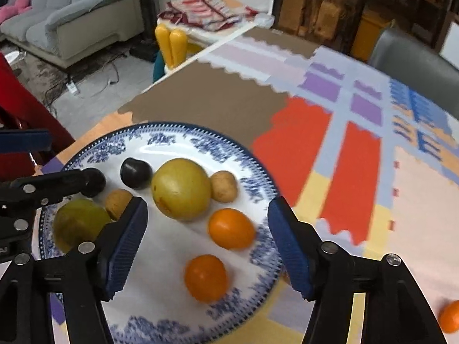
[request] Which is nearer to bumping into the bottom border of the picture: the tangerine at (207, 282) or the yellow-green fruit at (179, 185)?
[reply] the tangerine
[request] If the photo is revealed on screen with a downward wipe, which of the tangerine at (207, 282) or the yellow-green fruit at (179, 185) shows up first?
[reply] the yellow-green fruit
